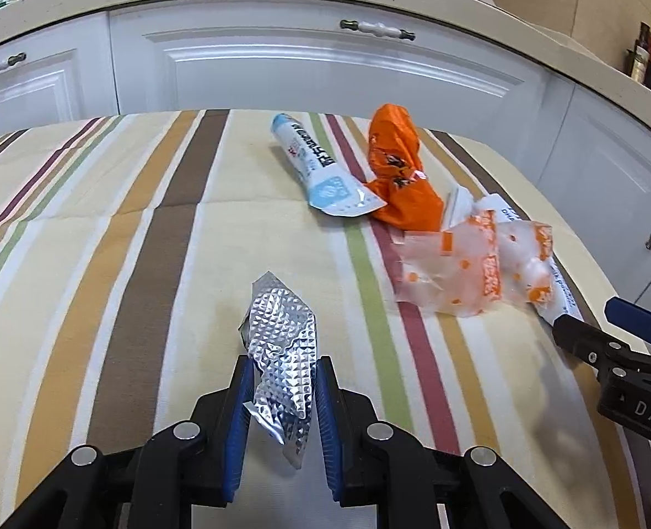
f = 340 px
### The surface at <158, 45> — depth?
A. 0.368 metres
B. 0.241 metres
A. 0.368 metres

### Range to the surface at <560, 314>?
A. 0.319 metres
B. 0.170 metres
B. 0.170 metres

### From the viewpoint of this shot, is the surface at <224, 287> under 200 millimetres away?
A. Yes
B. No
A. Yes

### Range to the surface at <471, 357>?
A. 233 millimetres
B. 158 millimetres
B. 158 millimetres

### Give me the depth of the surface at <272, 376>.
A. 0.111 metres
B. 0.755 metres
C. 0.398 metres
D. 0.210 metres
A. 0.111 metres

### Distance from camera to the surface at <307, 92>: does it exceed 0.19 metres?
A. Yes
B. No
A. Yes

